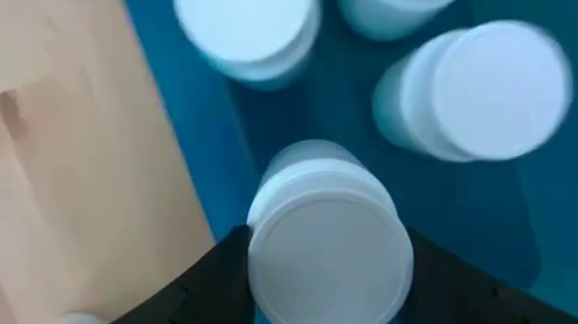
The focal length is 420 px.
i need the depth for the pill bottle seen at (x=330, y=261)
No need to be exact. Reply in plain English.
The z-distance from the camera to the pill bottle seen at (x=330, y=261) is 9cm.
